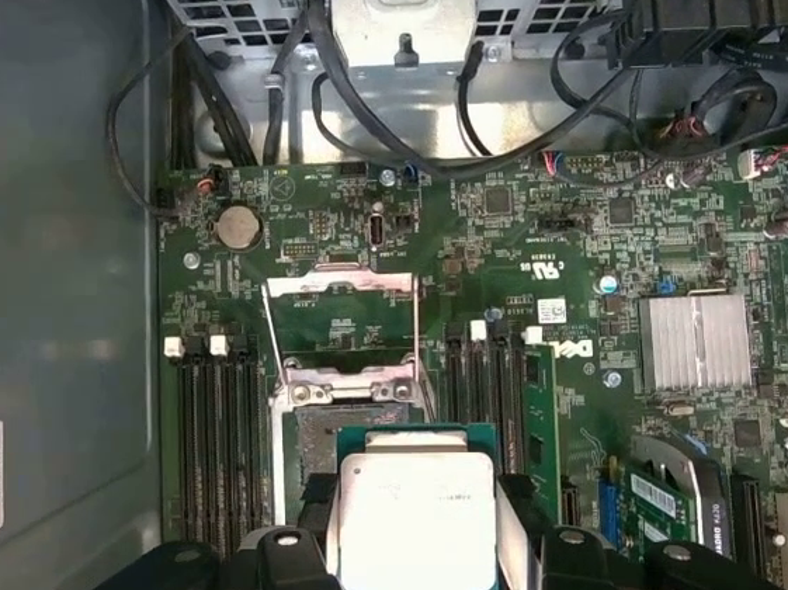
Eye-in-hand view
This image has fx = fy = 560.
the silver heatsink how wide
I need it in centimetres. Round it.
Approx. 5cm
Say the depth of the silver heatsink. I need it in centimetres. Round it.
Approx. 25cm
